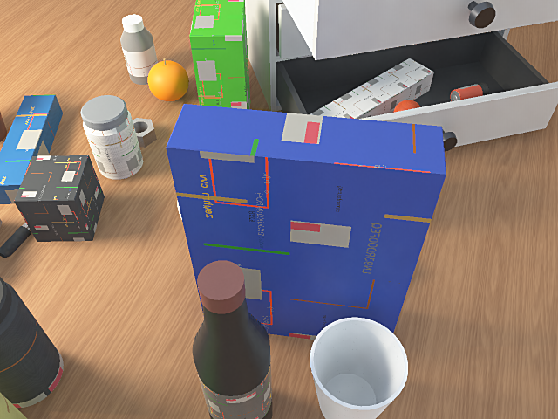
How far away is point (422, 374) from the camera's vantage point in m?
0.54

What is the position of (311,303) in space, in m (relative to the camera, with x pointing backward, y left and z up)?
(-0.506, -0.031, -0.090)

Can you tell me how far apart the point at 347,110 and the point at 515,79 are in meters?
0.27

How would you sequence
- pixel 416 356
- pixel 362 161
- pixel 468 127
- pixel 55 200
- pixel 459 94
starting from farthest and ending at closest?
pixel 459 94 → pixel 468 127 → pixel 55 200 → pixel 416 356 → pixel 362 161

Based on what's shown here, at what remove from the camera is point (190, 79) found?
864 millimetres

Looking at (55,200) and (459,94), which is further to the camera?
(459,94)

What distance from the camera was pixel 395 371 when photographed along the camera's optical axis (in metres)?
0.47

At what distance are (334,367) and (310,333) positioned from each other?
47 millimetres

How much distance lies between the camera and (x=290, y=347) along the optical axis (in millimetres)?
555

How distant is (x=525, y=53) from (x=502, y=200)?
0.36 m

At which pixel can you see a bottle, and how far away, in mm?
[231, 347], 371 mm

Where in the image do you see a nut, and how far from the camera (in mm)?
(144, 131), 751 mm

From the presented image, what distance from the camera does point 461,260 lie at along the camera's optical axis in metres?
0.63

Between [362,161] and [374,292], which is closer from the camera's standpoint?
[362,161]

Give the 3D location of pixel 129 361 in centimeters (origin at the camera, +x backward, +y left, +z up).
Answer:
(-54.6, 15.5, -15.7)

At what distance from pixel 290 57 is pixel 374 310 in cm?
39.1

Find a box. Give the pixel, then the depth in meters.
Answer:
(382, 92), 0.763 meters

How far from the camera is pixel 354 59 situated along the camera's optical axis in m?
0.80

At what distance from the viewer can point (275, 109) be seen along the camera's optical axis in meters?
0.81

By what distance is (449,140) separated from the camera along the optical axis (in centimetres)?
68.5
